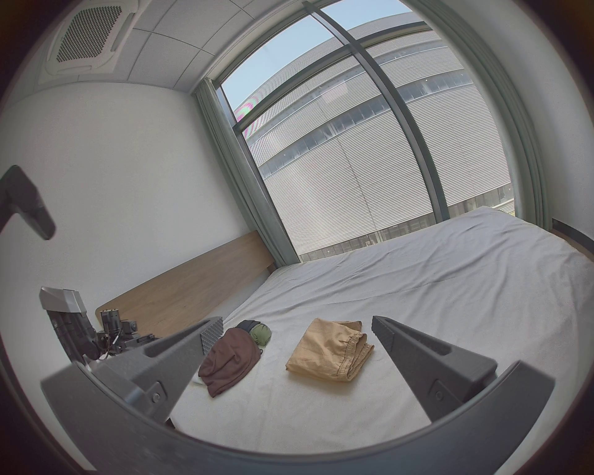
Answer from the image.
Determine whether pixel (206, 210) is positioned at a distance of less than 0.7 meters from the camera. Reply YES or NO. NO
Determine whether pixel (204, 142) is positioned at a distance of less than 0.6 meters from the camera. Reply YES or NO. NO
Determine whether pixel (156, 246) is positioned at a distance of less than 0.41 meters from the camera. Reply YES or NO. NO
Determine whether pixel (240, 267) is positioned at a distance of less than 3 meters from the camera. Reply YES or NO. YES
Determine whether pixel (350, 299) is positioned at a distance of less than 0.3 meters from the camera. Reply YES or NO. NO
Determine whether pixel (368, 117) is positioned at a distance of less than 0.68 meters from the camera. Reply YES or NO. NO
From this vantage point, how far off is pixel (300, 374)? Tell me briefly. Roughly 0.416 meters from the viewpoint.
